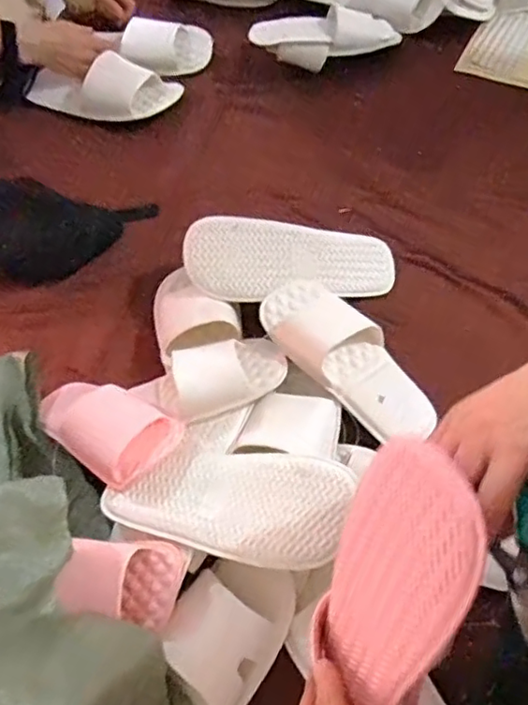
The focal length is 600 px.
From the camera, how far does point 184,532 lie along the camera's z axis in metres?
0.616

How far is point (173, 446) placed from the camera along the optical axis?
0.675 meters

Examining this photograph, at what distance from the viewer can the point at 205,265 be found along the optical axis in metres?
0.776

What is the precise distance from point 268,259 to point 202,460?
270 mm

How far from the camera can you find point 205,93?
1060 mm

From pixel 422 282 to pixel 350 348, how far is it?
0.146m

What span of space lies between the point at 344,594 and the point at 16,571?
30.6 centimetres

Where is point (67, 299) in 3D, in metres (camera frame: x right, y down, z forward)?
(-0.266, -0.072, 0.897)

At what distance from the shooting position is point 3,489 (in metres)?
0.572

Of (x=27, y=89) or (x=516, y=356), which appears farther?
(x=27, y=89)

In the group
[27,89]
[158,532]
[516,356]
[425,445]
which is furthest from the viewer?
[27,89]

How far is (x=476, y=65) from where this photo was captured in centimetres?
96.5

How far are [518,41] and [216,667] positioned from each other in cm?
103.7

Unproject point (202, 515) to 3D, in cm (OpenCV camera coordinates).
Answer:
(-5.7, 16.4, 61.9)

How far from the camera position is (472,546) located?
308mm

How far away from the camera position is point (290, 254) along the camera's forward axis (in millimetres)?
775

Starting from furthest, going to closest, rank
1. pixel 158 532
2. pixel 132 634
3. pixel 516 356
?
1. pixel 516 356
2. pixel 158 532
3. pixel 132 634

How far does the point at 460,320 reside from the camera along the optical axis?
751 mm

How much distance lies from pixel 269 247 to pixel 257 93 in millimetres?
408

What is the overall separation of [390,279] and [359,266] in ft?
0.146

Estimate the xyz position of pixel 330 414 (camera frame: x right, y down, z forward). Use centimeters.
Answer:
(8.1, 7.3, 68.9)

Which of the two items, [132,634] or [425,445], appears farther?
[132,634]

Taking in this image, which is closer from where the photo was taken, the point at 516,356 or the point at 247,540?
the point at 247,540
